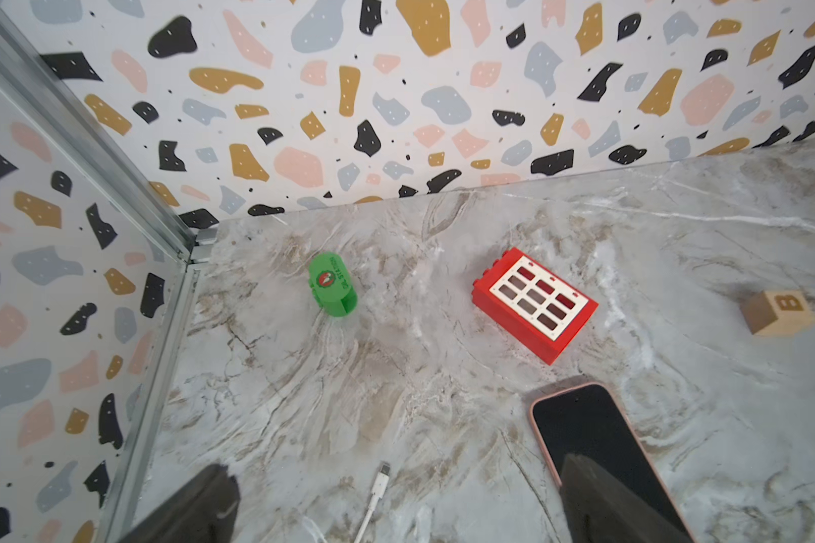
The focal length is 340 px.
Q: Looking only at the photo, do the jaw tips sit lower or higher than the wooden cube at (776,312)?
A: Lower
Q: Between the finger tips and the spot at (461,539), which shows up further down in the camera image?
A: The spot at (461,539)
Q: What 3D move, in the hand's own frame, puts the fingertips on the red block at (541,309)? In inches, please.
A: Right by 5.2 inches / down by 2.9 inches / forward by 8.3 inches
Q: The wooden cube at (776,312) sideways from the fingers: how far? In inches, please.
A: Right by 13.0 inches
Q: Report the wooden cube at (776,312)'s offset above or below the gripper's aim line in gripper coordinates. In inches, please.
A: Down by 2.6 inches
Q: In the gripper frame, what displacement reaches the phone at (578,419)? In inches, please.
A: Right by 6.0 inches / down by 5.3 inches / forward by 5.7 inches
